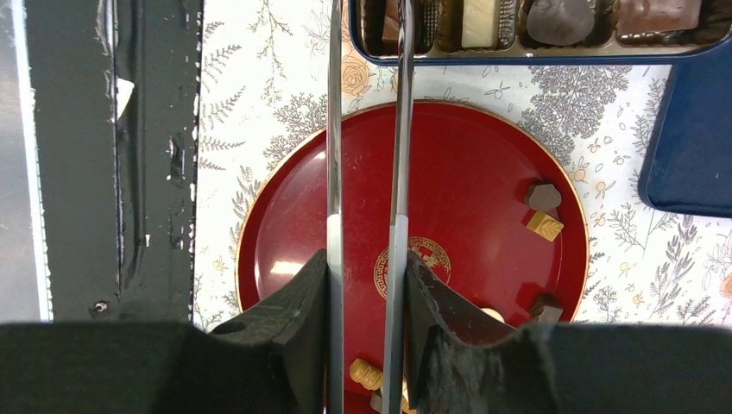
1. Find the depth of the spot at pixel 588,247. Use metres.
0.317 m.
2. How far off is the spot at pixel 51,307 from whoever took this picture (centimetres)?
32.7 cm.
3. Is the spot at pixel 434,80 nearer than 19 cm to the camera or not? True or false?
False.
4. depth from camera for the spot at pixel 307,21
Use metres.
0.279 m.
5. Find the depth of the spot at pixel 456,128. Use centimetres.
30.5 cm.
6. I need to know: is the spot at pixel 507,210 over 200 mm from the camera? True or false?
True.
